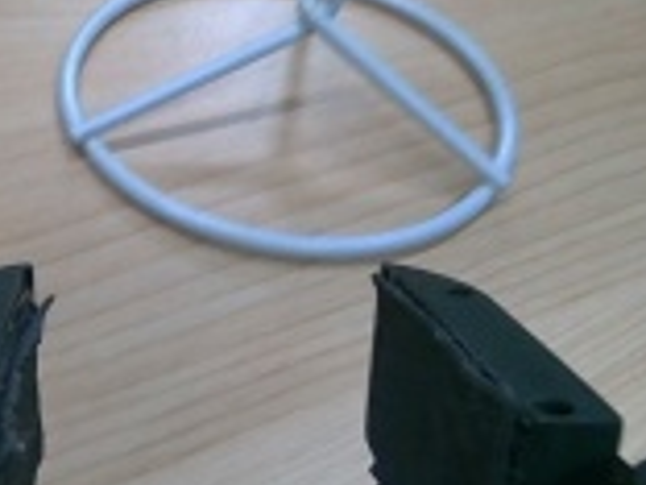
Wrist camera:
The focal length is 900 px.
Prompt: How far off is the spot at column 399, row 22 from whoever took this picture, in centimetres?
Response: About 32.3 cm from the camera.

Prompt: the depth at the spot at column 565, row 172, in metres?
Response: Roughly 0.284 m from the viewpoint.

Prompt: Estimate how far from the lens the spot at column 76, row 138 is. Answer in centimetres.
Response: Estimated at 24.8 cm.

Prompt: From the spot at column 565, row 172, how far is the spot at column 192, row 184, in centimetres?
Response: About 10.9 cm apart.

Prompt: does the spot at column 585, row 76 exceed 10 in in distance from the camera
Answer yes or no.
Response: Yes

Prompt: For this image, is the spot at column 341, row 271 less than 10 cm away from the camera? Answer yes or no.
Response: No

